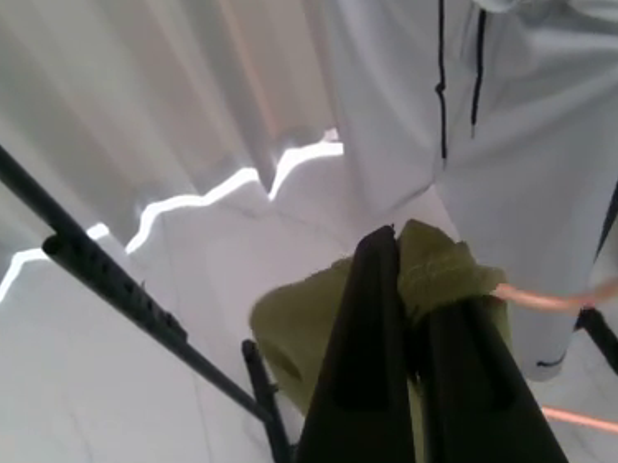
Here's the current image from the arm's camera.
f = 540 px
Estimate the distance from the camera to pixel (312,86). (in cm) -> ~136.8 cm.
What distance is there between pixel (345,65) and pixel (312,86), in cm? -> ~81.7 cm.
Work out how far pixel (89,409) is from the camera's viewpoint. (in cm) -> ~126.5 cm.
Compute the depth difference, pixel (53,152) minus pixel (574,9). (in cm) -> ~91.0 cm.
Distance from pixel (53,152) to pixel (89,409), in cm? -> ~59.2 cm.
What's the length of the vector from pixel (142,71) to pixel (574,9), in cm? -> ~101.6 cm.
